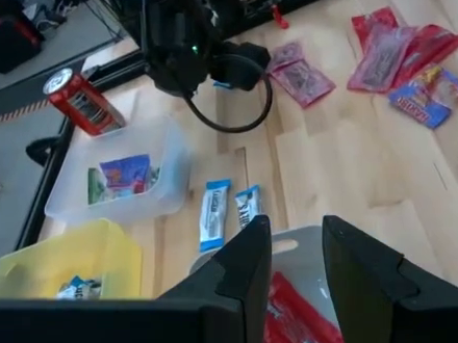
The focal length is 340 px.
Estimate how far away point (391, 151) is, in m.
0.378
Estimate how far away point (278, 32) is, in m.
0.587
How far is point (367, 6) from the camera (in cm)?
53.5
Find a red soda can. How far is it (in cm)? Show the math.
Location: (70, 90)
Opposite edges: (70, 119), (96, 91)
Size in the image = sqrt((96 - 70)**2 + (119 - 91)**2) = 38 px
Real size ~ 6.2 cm
Depth = focal length * real size / size in the image = 340 * 6.2 / 38 = 55.5 cm
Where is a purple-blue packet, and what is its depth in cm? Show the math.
Location: (125, 172)
Opposite edges: (124, 158), (130, 188)
Size in the image = sqrt((130 - 124)**2 + (188 - 158)**2) = 31 px
Real size ~ 4.5 cm
Depth = focal length * real size / size in the image = 340 * 4.5 / 31 = 49.4 cm
